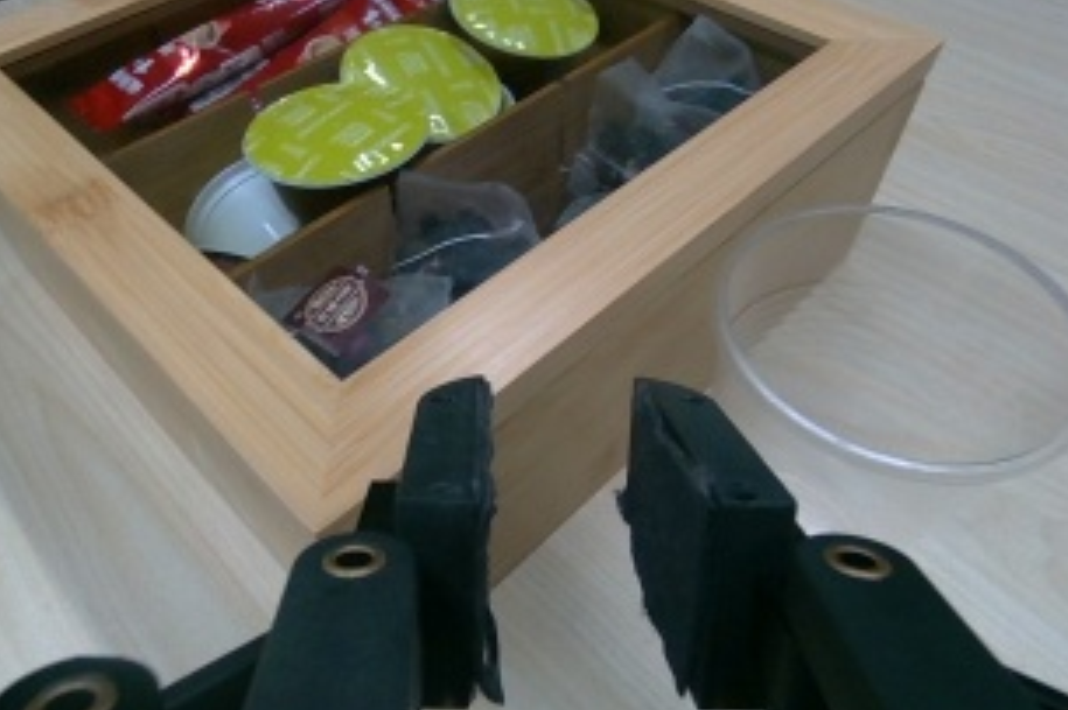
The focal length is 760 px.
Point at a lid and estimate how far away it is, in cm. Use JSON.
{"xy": [516, 8], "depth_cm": 26.6}
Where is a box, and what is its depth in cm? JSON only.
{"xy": [590, 316], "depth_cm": 15.9}
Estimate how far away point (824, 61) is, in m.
0.219
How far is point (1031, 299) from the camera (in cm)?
15.4
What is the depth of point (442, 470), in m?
0.080
